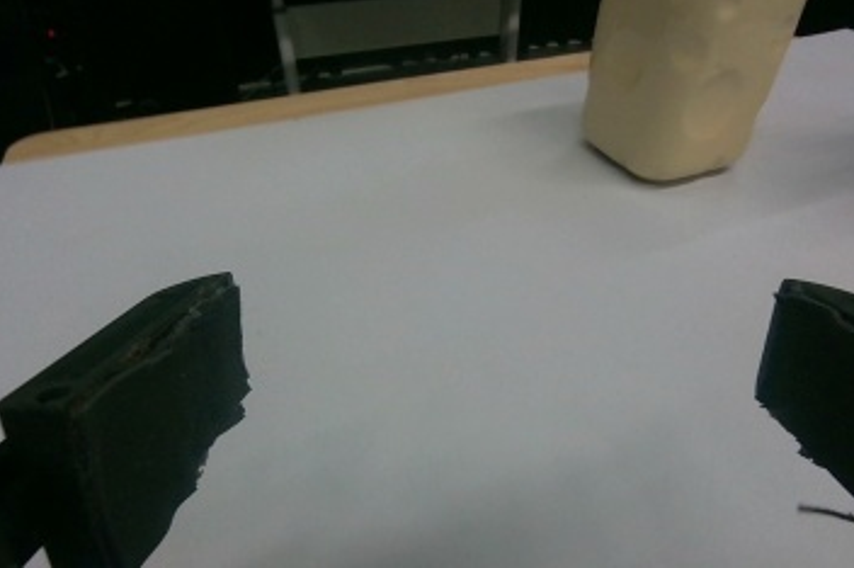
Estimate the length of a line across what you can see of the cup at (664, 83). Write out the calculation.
True size ≈ 9.7 cm
Edge pixels: (588, 83), (772, 83)
Size in pixels = 772 - 588 = 184 px
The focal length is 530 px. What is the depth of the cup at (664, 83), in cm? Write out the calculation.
Depth = focal length × true size / size in pixels = 530 × 9.7 / 184 = 27.9 cm
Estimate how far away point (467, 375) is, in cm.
19.9
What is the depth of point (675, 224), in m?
0.28
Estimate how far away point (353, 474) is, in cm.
16.8
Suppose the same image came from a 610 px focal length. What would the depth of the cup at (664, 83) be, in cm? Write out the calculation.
Depth = focal length × true size / size in pixels = 610 × 9.7 / 184 = 32.2 cm
